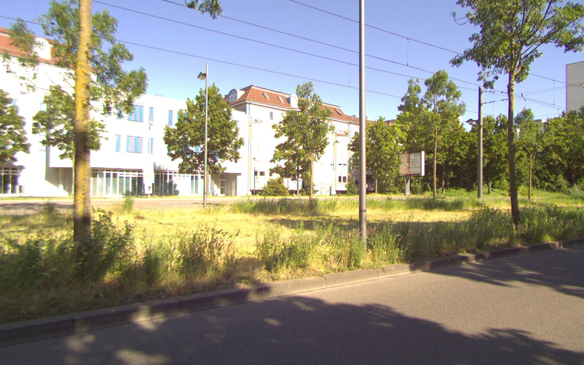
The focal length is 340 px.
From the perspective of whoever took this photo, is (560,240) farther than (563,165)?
No

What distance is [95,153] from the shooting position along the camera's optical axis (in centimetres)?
3450

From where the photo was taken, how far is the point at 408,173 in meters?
45.4

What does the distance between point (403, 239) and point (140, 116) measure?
37234 millimetres

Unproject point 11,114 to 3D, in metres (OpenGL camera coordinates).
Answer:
(-23.97, 5.57, -29.08)

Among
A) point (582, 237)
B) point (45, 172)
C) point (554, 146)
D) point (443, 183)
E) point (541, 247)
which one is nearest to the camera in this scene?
point (541, 247)

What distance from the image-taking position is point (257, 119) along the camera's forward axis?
163 ft

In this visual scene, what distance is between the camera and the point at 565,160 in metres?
52.2

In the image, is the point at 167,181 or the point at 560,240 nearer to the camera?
the point at 560,240

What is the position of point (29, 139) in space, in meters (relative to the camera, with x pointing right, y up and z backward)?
(-27.26, 4.32, -35.32)

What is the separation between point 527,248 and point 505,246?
76 cm

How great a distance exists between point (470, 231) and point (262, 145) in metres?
42.4

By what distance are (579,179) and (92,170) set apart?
70625mm

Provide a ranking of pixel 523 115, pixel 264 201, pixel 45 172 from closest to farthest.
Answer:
pixel 264 201
pixel 523 115
pixel 45 172

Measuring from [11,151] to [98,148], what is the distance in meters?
7.02

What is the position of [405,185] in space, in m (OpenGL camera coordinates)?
(14.31, -0.30, -43.22)

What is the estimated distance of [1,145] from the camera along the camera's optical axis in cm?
2916

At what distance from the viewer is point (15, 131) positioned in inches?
1180

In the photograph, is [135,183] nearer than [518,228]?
No

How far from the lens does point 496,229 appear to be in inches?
314

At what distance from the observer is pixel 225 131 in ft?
97.2

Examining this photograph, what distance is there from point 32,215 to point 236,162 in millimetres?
34475

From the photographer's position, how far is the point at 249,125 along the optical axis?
159 feet
